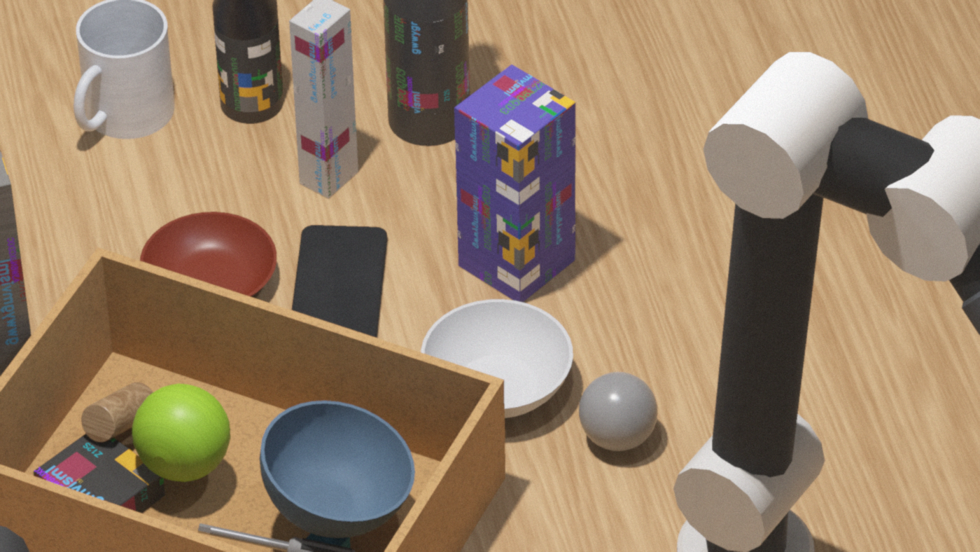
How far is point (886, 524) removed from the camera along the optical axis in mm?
3303

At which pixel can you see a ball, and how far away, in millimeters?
(618, 411), 3319 millimeters

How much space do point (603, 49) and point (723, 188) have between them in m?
0.830

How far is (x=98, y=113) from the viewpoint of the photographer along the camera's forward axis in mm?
3631

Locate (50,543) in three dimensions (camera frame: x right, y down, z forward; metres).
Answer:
(-0.358, 0.218, 3.230)

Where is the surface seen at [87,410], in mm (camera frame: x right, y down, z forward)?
(-338, 113, 3328)

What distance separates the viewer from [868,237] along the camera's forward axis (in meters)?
3.545

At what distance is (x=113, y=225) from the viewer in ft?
11.703

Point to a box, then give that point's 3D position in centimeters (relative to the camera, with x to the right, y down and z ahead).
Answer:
[324,96], at (-14.6, -15.8, 350.2)

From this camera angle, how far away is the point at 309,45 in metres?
3.467

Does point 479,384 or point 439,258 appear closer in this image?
point 479,384

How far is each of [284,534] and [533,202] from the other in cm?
36.8

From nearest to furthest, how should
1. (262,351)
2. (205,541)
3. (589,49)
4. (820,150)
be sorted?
(820,150) → (205,541) → (262,351) → (589,49)

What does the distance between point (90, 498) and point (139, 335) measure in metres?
0.277

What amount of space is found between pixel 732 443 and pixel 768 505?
60 mm

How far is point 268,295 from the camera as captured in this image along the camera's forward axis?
3502 millimetres

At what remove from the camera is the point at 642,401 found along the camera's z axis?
3.327m

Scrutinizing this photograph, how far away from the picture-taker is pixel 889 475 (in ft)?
10.963

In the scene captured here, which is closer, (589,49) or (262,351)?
(262,351)
